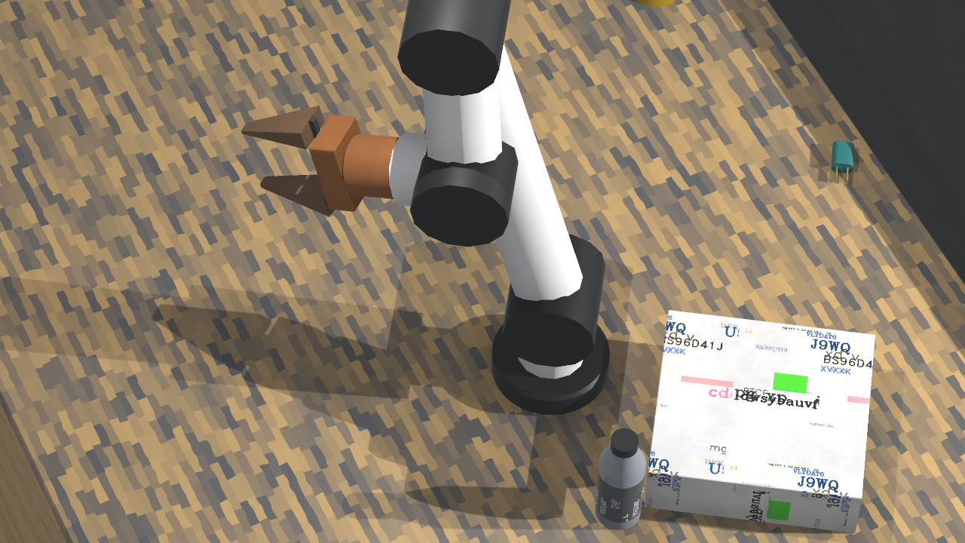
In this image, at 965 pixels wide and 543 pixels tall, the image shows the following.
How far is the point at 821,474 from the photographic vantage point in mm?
3706

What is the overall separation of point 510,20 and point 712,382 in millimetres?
628

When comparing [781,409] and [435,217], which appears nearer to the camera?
[435,217]

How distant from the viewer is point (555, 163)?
404.7cm

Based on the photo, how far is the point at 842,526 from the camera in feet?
12.260

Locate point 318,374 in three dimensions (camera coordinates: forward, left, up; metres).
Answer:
(3.859, 0.185, -0.116)

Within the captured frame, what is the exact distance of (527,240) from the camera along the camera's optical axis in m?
3.622

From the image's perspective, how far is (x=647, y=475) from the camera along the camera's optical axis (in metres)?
3.709

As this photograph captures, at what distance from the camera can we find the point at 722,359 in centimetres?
379.5

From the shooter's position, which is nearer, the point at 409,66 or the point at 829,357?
the point at 409,66

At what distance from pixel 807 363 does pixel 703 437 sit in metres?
0.157

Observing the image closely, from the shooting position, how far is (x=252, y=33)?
4158 mm

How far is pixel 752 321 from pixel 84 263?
2.539 ft

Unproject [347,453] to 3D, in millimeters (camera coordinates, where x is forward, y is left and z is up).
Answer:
(3796, 150, -202)

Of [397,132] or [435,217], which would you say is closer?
[435,217]

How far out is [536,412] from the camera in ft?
12.557

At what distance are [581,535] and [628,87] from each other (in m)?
0.640

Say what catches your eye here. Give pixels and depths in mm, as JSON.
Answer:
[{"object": "bottle", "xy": [620, 481], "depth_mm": 3665}, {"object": "plug", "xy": [842, 157], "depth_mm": 4035}]
